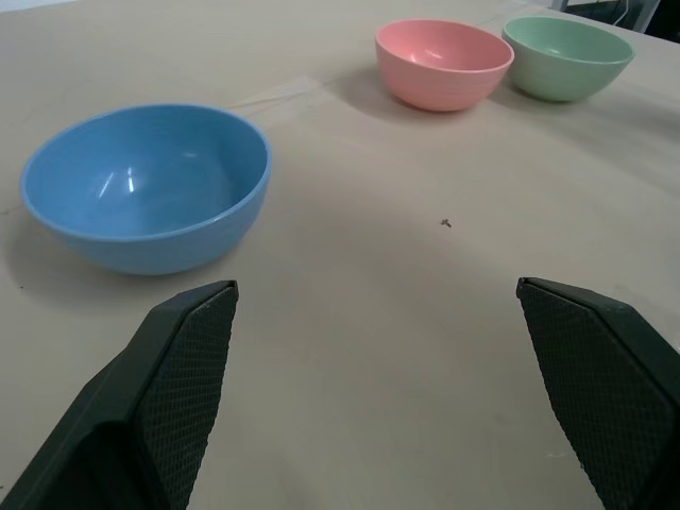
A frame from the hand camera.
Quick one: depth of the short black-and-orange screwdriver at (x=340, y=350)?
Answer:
I'd need a view that shows the short black-and-orange screwdriver, and this one doesn't.
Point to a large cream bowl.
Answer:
I don't see the large cream bowl anywhere in the frame.
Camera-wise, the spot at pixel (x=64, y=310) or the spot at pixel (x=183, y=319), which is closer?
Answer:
The nearer one is the spot at pixel (x=183, y=319).
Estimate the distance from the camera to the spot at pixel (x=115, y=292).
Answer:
Around 0.234 meters.
